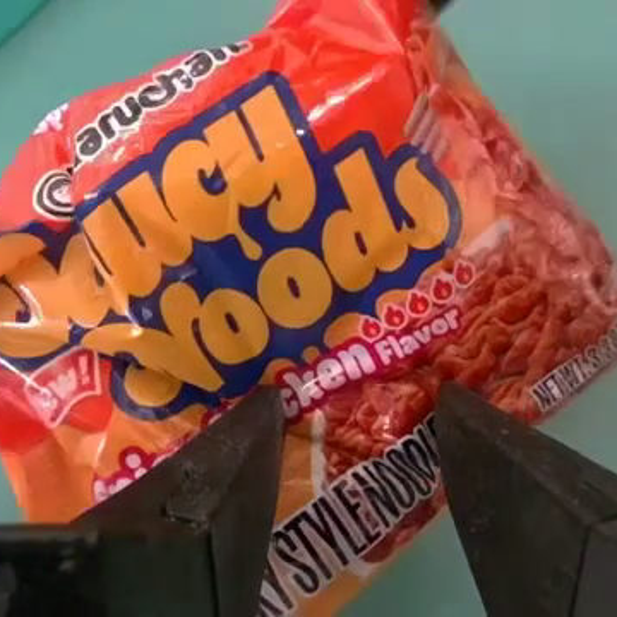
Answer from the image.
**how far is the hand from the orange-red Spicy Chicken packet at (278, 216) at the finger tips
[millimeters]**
41

